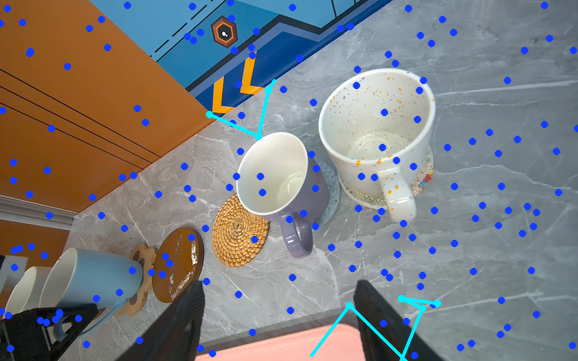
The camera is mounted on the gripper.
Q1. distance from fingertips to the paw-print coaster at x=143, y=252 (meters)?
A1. 0.409 m

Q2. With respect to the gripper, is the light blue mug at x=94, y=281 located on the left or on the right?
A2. left

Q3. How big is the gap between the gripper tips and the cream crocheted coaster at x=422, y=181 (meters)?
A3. 0.202 m

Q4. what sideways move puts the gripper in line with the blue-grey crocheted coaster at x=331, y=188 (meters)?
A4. right by 0.067 m

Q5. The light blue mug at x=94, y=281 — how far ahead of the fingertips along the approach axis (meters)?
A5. 0.142 m

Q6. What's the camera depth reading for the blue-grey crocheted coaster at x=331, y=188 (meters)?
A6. 0.264 m

